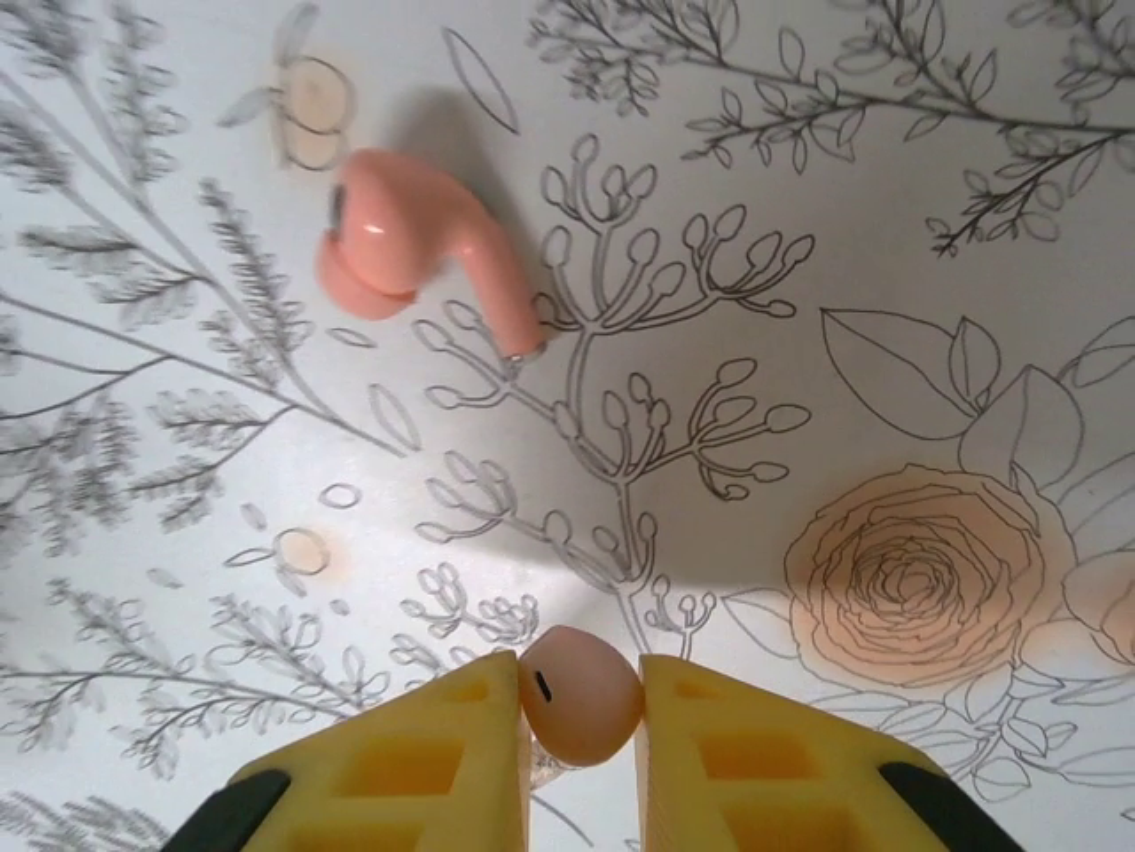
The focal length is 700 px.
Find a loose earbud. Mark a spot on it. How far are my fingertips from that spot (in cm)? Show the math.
Where the fingertips would meet: pixel (581, 689), depth ~ 9.3 cm
Loose earbud: pixel (417, 249), depth ~ 8.1 cm
Forward = object depth - fingertip depth = 8.1 - 9.3 = -1.2 cm
Right of the fingertips ~ -1.9 cm
Down from the fingertips ~ -5.6 cm
Straight-line distance = sqrt(forward**2 + right**2 + down**2) = sqrt((-1.2)**2 + (-1.9)**2 + (-5.6)**2) = 6.0 cm
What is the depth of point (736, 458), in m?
0.099
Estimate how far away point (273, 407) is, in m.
0.106
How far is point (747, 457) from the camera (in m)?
0.099
